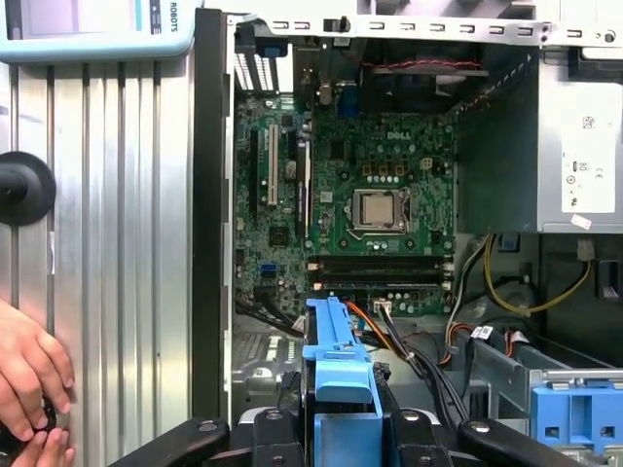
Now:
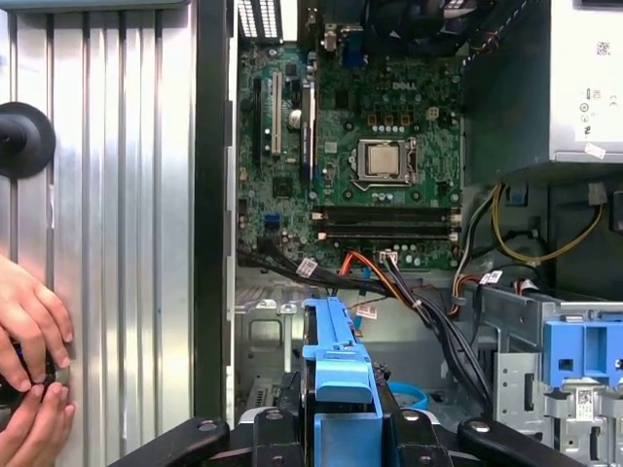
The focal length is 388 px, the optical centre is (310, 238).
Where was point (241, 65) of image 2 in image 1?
[238, 116]
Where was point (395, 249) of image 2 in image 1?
[389, 298]
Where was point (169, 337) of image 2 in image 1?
[168, 381]
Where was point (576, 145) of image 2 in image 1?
[563, 216]
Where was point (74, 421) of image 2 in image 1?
[74, 463]
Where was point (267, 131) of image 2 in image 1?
[263, 182]
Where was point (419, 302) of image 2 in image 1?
[411, 354]
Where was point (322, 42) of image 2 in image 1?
[318, 93]
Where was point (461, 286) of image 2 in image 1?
[454, 333]
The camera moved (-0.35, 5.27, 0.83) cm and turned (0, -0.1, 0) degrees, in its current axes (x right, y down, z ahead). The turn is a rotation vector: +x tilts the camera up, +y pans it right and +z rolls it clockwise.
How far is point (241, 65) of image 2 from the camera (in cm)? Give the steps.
Same point in image 1: (238, 116)
Lens distortion: small
With the camera's turn undone = (238, 116) rotated by (0, 0.1, 0) degrees = (239, 116)
Shift in y = 116 - 65 = 51 px
Pixels from centre = 116 - 238 = -122 px
Depth = (focal length * move down - pixels from centre * move ahead) / shift = (388 * 5.27 - (-122) * 0.83) / 51 = (2044.76 - (-101.26)) / 51 = 2146.02 / 51 = 42.1 cm
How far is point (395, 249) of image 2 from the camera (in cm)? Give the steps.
Same point in image 1: (389, 298)
Lens distortion: small
With the camera's turn undone = (389, 298) rotated by (0, 0.1, 0) degrees = (390, 298)
Shift in y = 298 - 249 = 49 px
Pixels from centre = 298 - 238 = 60 px
Depth = (focal length * move down - pixels from centre * move ahead) / shift = (388 * 5.27 - 60 * 0.83) / 49 = (2044.76 - 49.8) / 49 = 1994.96 / 49 = 40.7 cm
